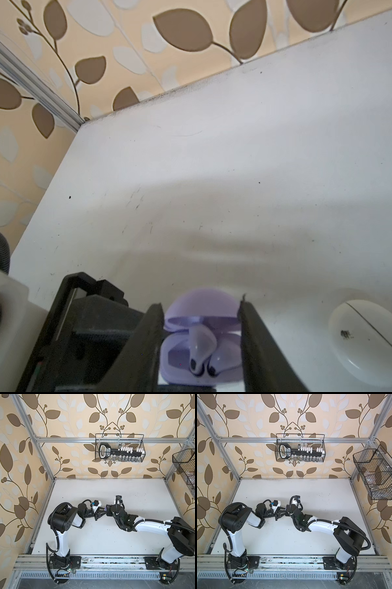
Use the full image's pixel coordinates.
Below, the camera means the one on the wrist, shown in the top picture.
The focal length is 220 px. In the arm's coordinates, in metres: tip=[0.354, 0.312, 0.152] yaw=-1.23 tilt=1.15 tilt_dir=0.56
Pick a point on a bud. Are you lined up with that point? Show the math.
Bud: pixel (202, 339)
Going straight down, the gripper lands at: (266, 340)
Offset right in the picture: about -0.007 m
Offset up in the picture: about -0.007 m
Picture right, in the arm's axes = (cos(yaw), sin(yaw)) = (cos(-1.23), sin(-1.23)) = (0.334, -0.942)
Picture up, in the arm's axes = (-sin(yaw), cos(yaw)) = (0.942, 0.334)
Move = offset right * picture right + offset up * picture up = -0.007 * (0.334, -0.942) + (-0.007) * (0.942, 0.334) = (-0.009, 0.004) m
New position = tip + move = (0.354, 0.312) + (-0.009, 0.004) = (0.345, 0.316) m
Distance to move = sqrt((-0.009)^2 + 0.004^2) = 0.010 m
Lined up (within 0.02 m)? 0.010 < 0.02, so yes
